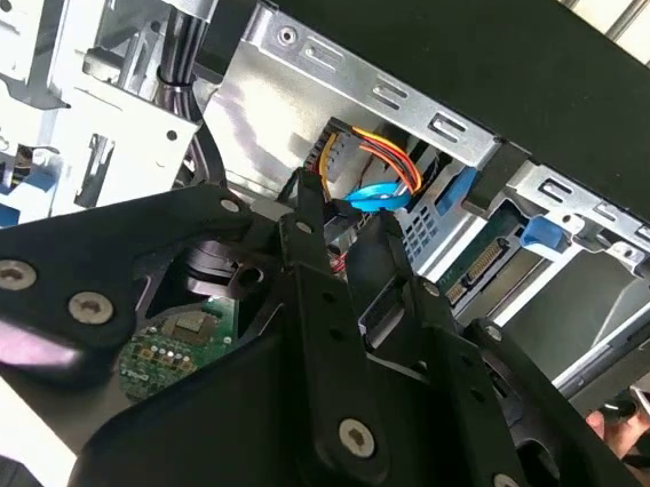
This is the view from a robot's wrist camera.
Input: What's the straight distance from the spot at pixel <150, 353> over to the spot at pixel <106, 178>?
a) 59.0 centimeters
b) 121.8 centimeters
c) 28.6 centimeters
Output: c
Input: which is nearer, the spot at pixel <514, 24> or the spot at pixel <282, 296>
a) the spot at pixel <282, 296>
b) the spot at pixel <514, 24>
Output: a
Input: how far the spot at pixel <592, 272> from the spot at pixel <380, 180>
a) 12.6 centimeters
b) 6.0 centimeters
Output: a
